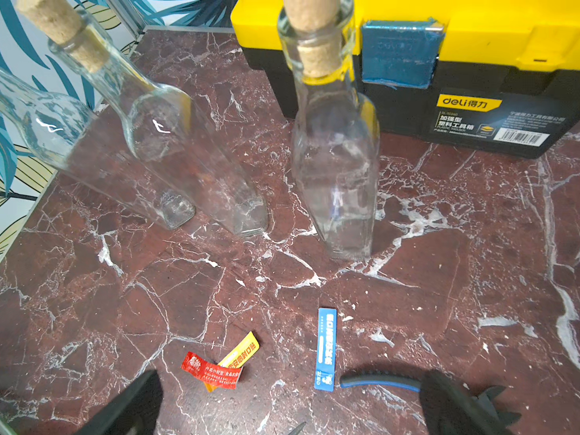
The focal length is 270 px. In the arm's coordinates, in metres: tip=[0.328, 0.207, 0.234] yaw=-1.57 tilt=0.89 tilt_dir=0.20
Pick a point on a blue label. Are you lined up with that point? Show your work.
Blue label: pixel (328, 313)
Spot straight below the gripper: (336, 364)
Gap right in the picture ≈ -0.006 m
Gap up in the picture ≈ 0.050 m
Picture right, in the arm's axes = (cos(yaw), sin(yaw)) = (cos(-1.57), sin(-1.57)) = (0.001, -1.000)
Picture up, in the arm's axes = (-sin(yaw), cos(yaw)) = (1.000, 0.001)
Move = gap right × picture right + gap up × picture up = -0.006 × (0.001, -1.000) + 0.050 × (1.000, 0.001) = (0.050, 0.006) m
Target = tip + move = (0.328, 0.207) + (0.050, 0.006) = (0.378, 0.213) m
Distance to move = √(0.050² + 0.006²) = 0.050 m
Lined up (within 0.02 m)? 0.050 ≥ 0.02, so no
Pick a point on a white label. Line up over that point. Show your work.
White label: pixel (519, 136)
Spot straight below the gripper: (336, 364)
Gap right in the picture ≈ 0.207 m
Gap up in the picture ≈ 0.209 m
Picture right, in the arm's axes = (cos(yaw), sin(yaw)) = (cos(-1.57), sin(-1.57)) = (0.001, -1.000)
Picture up, in the arm's axes = (-sin(yaw), cos(yaw)) = (1.000, 0.001)
Move = gap right × picture right + gap up × picture up = 0.207 × (0.001, -1.000) + 0.209 × (1.000, 0.001) = (0.209, -0.207) m
Target = tip + move = (0.328, 0.207) + (0.209, -0.207) = (0.537, 0.000) m
Distance to move = √(0.209² + (-0.207)²) = 0.294 m
Already lined up (within 0.02 m)? 0.294 ≥ 0.02, so no
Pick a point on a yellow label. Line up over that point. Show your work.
Yellow label: pixel (462, 102)
Spot straight below the gripper: (336, 364)
Gap right in the picture ≈ 0.147 m
Gap up in the picture ≈ 0.232 m
Picture right, in the arm's axes = (cos(yaw), sin(yaw)) = (cos(-1.57), sin(-1.57)) = (0.001, -1.000)
Picture up, in the arm's axes = (-sin(yaw), cos(yaw)) = (1.000, 0.001)
Move = gap right × picture right + gap up × picture up = 0.147 × (0.001, -1.000) + 0.232 × (1.000, 0.001) = (0.232, -0.147) m
Target = tip + move = (0.328, 0.207) + (0.232, -0.147) = (0.560, 0.060) m
Distance to move = √(0.232² + (-0.147)²) = 0.275 m
Already lined up (within 0.02 m)? 0.275 ≥ 0.02, so no
